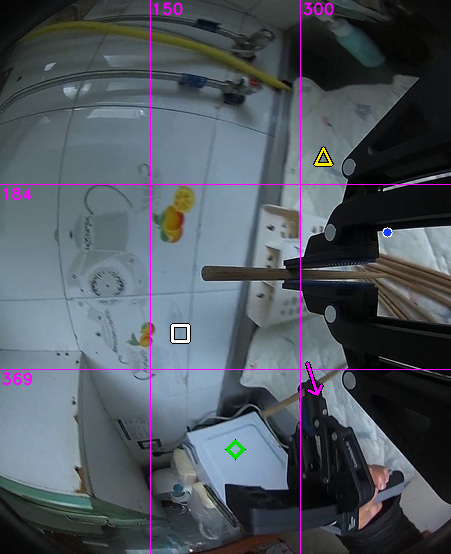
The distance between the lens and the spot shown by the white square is 435 mm.
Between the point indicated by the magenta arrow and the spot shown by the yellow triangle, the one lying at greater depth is the spot shown by the yellow triangle.
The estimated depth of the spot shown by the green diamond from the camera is 460 mm.
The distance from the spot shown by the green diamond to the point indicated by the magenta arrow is 475 mm.
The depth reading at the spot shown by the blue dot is 269 mm.
